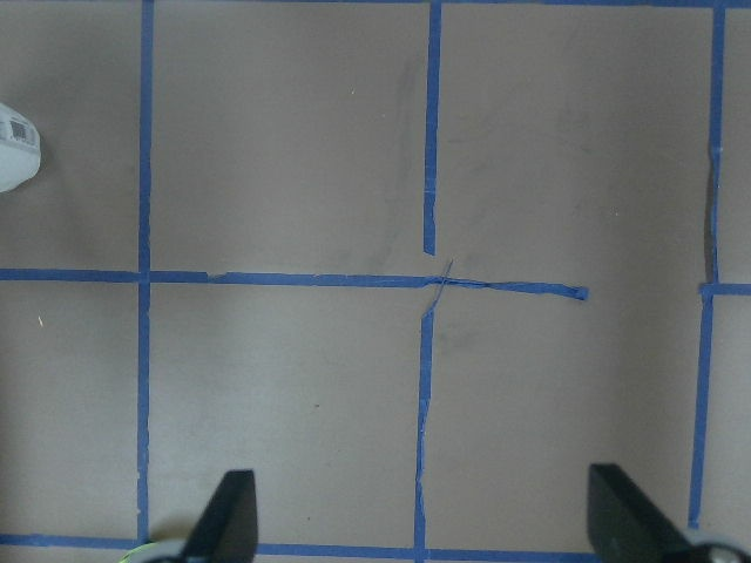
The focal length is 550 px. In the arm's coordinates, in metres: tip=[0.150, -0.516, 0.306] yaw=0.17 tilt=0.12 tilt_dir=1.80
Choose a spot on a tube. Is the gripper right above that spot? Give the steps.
Tube: at (13, 147)
Where the gripper would land: (399, 356)
Error right in the picture ~ -0.289 m
Error up in the picture ~ 0.173 m
Picture right, in the arm's axes = (cos(yaw), sin(yaw)) = (cos(0.17), sin(0.17)) = (0.986, 0.169)
Picture up, in the arm's axes = (-sin(yaw), cos(yaw)) = (-0.169, 0.986)
Move = error right * picture right + error up * picture up = -0.289 * (0.986, 0.169) + 0.173 * (-0.169, 0.986) = (-0.314, 0.122) m
New position = tip + move = (0.150, -0.516) + (-0.314, 0.122) = (-0.164, -0.394) m
Distance to move = sqrt((-0.314)**2 + 0.122**2) = 0.337 m
Lined up (within 0.02 m)? 0.337 >= 0.02, so no
